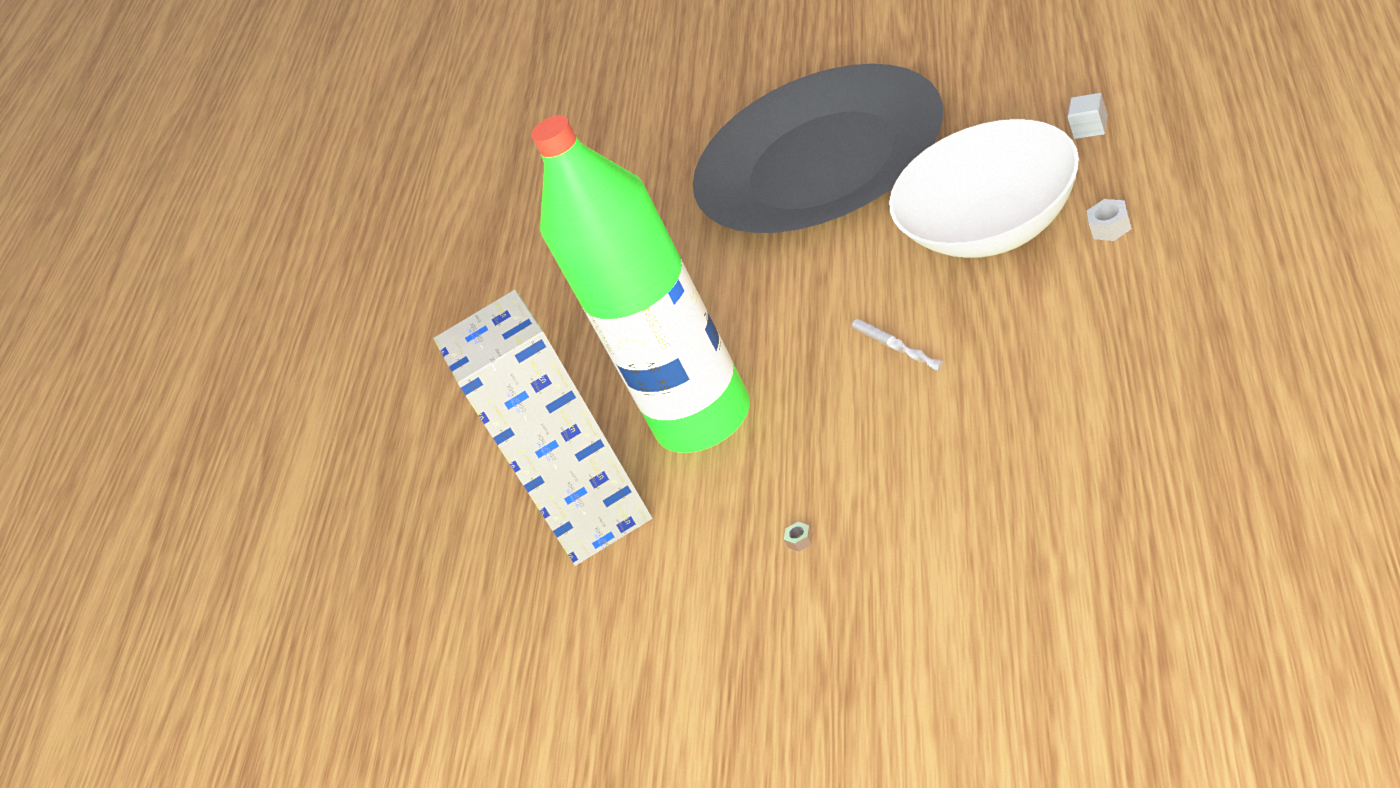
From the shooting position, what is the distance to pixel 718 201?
173.3 cm

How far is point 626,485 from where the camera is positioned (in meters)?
1.44

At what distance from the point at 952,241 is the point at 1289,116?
301mm

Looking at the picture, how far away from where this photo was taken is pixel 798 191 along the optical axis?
171.5 cm

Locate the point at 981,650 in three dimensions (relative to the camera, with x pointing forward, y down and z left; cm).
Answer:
(124.7, 17.7, -19.4)

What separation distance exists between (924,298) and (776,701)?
0.42 metres

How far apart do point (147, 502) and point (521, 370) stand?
1.942 ft

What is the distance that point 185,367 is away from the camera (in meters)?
1.92

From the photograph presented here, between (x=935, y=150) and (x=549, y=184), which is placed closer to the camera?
(x=549, y=184)

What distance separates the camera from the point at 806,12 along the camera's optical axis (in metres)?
1.96

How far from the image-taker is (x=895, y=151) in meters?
1.70

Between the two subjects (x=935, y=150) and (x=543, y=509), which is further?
(x=935, y=150)

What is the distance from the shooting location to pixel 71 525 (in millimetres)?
1782

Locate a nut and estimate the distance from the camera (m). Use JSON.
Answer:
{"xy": [796, 532], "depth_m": 1.391}

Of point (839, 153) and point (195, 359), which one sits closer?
point (839, 153)

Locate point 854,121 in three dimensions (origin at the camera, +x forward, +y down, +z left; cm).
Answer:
(176.5, -26.6, -15.1)

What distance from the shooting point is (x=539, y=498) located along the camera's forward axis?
1415mm

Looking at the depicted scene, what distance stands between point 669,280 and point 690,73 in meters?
0.60
